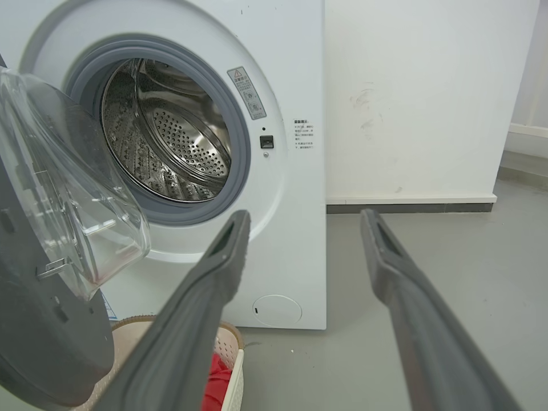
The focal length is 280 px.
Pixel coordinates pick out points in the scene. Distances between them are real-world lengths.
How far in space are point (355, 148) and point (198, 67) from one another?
2.398ft

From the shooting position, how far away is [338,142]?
1.041 metres

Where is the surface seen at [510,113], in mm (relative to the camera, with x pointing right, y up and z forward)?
(833, 325, 905)

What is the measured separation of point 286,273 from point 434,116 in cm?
79.1

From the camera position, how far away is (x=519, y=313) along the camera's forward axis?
0.657 meters

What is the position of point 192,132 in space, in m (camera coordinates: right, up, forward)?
(-0.251, 0.226, 0.888)

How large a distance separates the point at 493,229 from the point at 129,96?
4.238 feet

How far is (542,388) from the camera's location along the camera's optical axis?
503mm

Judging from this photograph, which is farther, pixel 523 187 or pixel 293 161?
pixel 523 187

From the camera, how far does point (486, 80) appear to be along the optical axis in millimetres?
871

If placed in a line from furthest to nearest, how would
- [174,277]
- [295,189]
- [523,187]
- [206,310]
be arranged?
[523,187] > [174,277] > [295,189] > [206,310]

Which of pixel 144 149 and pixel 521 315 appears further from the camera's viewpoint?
pixel 144 149

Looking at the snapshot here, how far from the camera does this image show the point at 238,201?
54.6cm

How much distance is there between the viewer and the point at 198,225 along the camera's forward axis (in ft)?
1.925

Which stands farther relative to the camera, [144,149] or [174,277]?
[144,149]

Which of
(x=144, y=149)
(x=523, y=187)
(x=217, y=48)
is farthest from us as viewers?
(x=523, y=187)

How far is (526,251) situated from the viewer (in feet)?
2.780

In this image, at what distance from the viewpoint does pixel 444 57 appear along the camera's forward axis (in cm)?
85.9

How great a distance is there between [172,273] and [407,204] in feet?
2.952

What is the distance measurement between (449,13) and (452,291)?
2.755 feet

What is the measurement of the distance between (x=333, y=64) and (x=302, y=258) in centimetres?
68.5

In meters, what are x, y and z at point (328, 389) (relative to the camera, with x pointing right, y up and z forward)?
(0.112, -0.383, 0.576)

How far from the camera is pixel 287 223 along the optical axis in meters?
0.530
